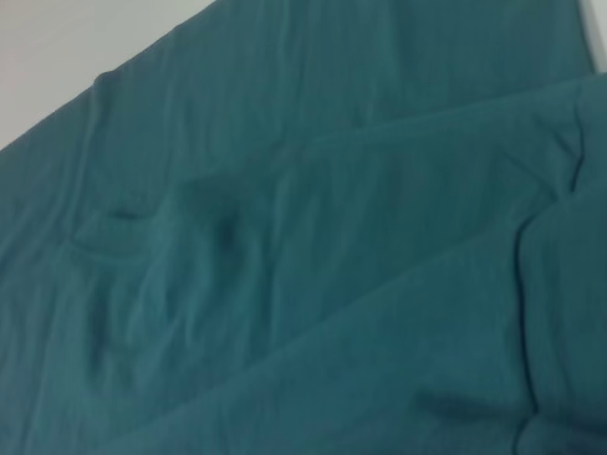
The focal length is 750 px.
* **lens-to-point (189, 1) distance:** 0.547m
* **true distance point (16, 238) to point (189, 1):** 0.211m
* **Euclidean distance point (560, 220) to point (161, 386):** 0.208m
* **point (258, 302) / point (464, 225) distance:** 0.109m
* **camera range to point (464, 225):** 0.304m
* **point (161, 386) camera distance:** 0.374m
* **depth excess of point (121, 274) over point (258, 302):** 0.088m
* **point (16, 238) depth from viewpoint:** 0.559m
